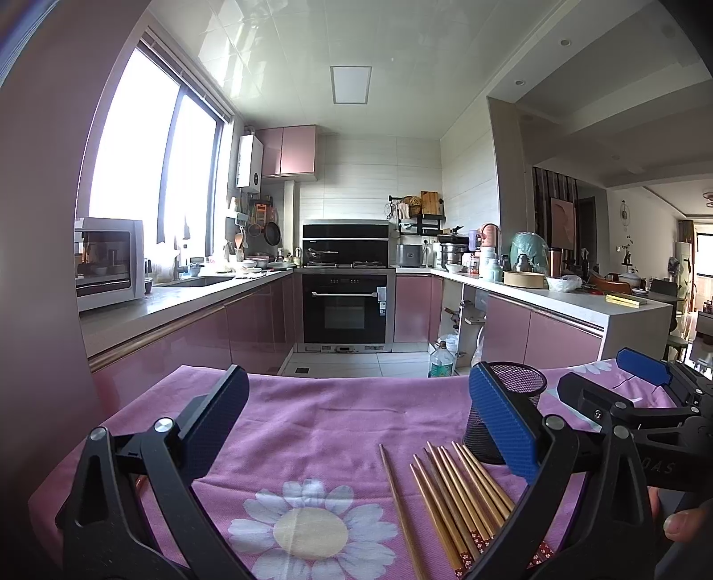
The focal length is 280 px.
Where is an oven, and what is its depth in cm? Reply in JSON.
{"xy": [345, 308], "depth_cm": 241.4}
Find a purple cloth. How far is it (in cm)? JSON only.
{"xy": [301, 460], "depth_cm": 25.1}
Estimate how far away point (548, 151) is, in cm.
237.9
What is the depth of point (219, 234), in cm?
209.0
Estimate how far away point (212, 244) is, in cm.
209.4
